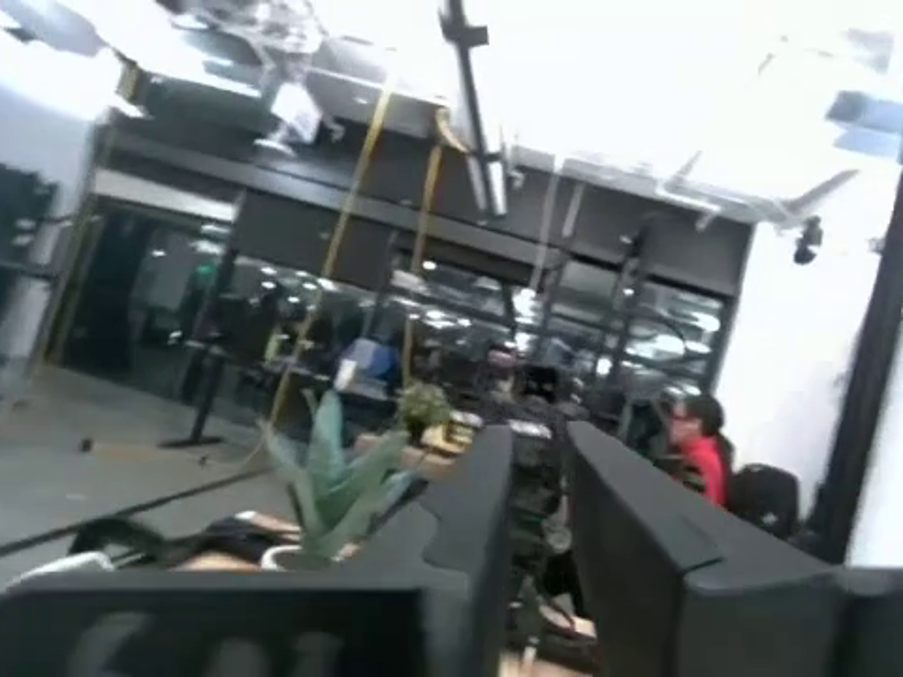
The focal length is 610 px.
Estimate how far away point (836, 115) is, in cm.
354.9
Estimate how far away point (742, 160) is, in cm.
425.2
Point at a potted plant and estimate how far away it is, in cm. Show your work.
Location: (345, 486)
Endpoints: (282, 480), (408, 482)
Apparent span = √((408 − 282)² + (482 − 480)²) = 126 px
Actual span ≈ 12.4 cm
Depth = focal length × actual span ÷ apparent span = 610 × 12.4 ÷ 126 = 60.0 cm
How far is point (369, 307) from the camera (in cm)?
478.2
